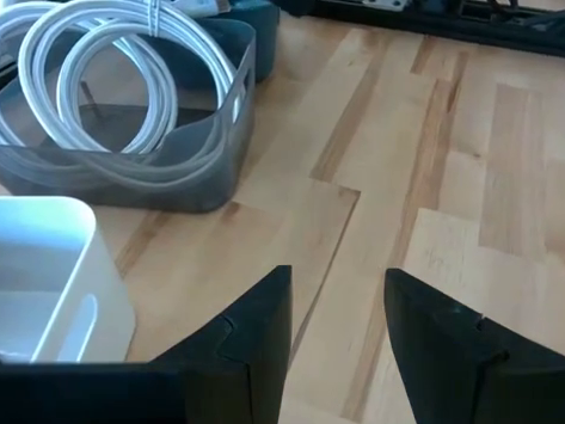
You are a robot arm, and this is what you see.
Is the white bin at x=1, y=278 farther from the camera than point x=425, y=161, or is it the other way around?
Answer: point x=425, y=161
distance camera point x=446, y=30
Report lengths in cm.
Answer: 43.9 cm
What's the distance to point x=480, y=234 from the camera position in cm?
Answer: 26.1 cm
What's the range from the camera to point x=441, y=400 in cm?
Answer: 7.0 cm
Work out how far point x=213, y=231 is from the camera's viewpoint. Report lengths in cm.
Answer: 27.4 cm
